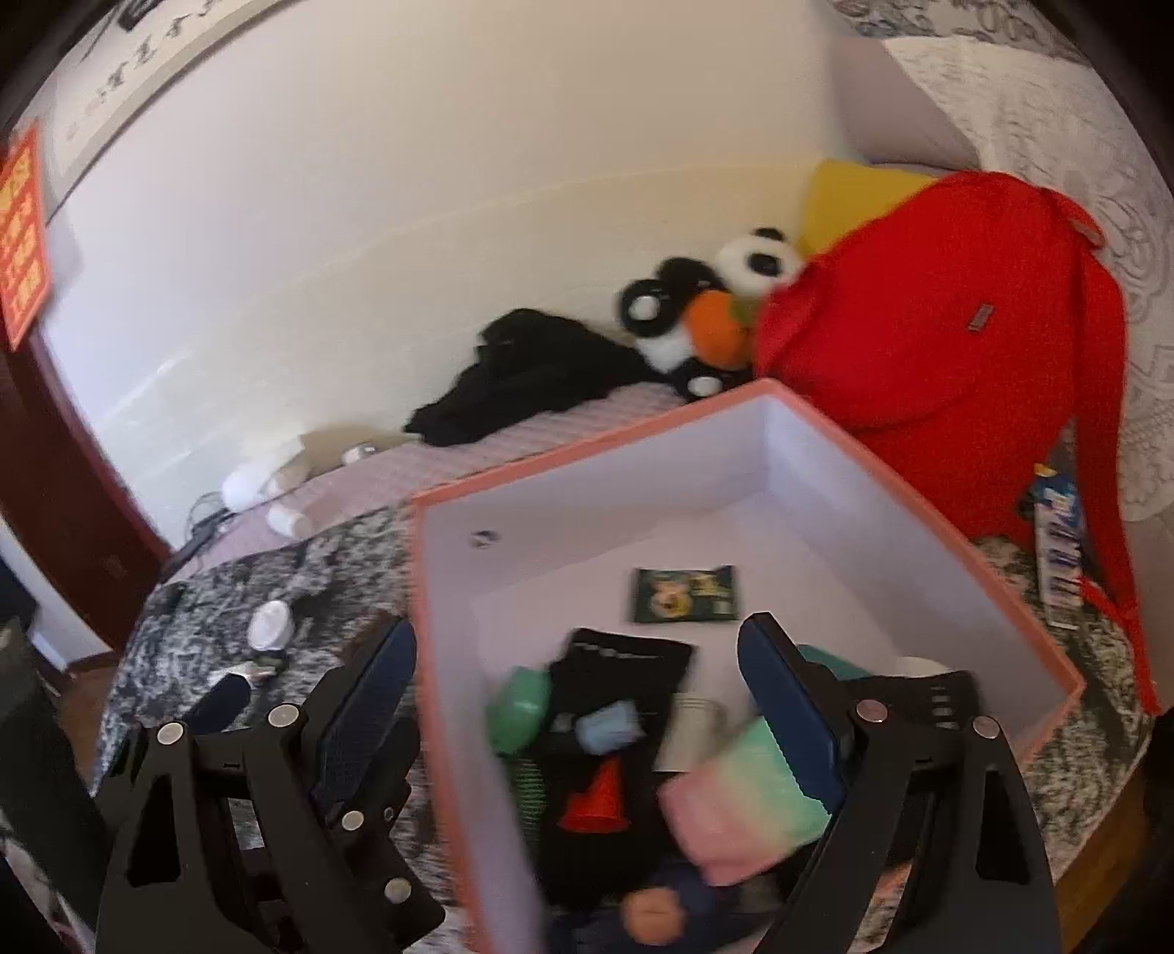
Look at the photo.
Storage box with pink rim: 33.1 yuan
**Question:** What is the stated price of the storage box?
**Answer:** The stated price of the storage box is 33.1 yuan.

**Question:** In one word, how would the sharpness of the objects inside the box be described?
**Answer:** Blurry

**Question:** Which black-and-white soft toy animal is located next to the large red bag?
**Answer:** A plush panda

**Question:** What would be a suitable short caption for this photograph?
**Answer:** Gripper above a box of assorted items

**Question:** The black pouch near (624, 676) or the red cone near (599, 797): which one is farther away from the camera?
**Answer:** the black pouch

